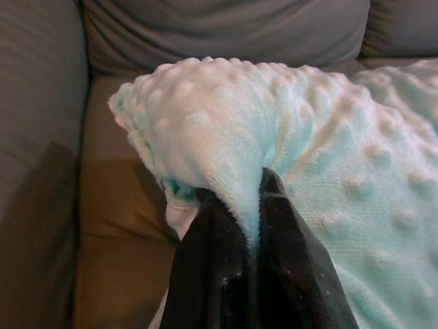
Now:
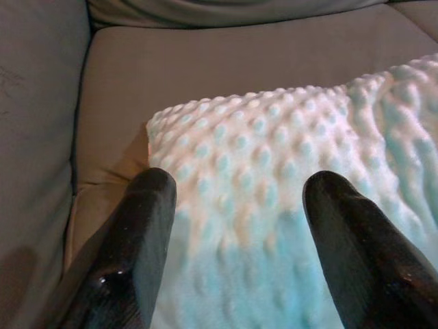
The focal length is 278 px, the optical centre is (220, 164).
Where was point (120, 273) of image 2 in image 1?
on the gripper
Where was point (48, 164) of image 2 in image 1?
[57, 223]
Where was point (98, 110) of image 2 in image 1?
[98, 162]
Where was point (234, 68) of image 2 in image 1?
hidden
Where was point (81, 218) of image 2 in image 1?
[85, 273]
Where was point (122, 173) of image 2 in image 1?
[123, 226]
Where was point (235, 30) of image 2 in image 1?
hidden
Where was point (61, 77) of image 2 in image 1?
[65, 133]
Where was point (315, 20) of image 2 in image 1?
hidden
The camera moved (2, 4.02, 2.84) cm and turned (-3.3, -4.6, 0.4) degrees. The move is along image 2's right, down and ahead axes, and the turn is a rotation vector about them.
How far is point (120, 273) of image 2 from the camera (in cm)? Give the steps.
Same point in image 1: it moves with the camera, so can't triangulate
Estimated depth ~ 5.9 cm
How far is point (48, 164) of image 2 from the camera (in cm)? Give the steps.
Same point in image 1: (57, 223)
Lens distortion: small
Corrected for the turn = (57, 223) rotated by (3.3, 4.6, -0.4) degrees = (88, 205)
Parallax in y = 205 - 164 = 41 px
Pixels from centre = 205 - 164 = 41 px
Depth = (focal length * move down - pixels from centre * move ahead) / parallax = (278 * 4.02 - 41 * 2.84) / 41 = (1117.56 - 116.44) / 41 = 1001.12 / 41 = 24.4 cm
